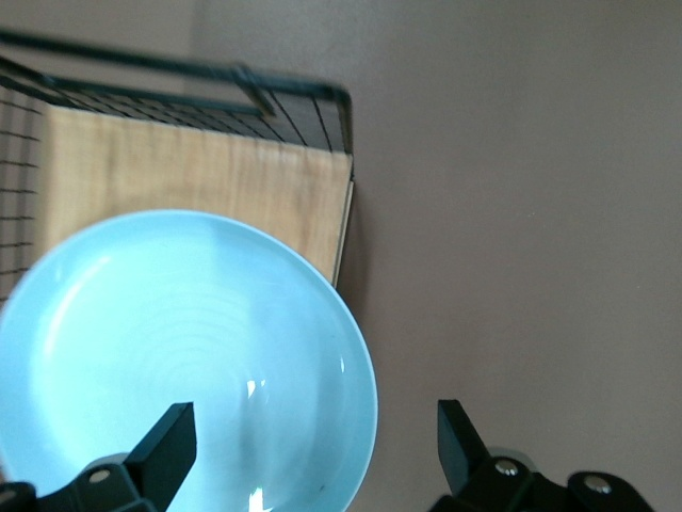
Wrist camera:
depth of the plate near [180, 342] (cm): 20.4
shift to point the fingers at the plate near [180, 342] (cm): 7.0 to the left and 1.3 up
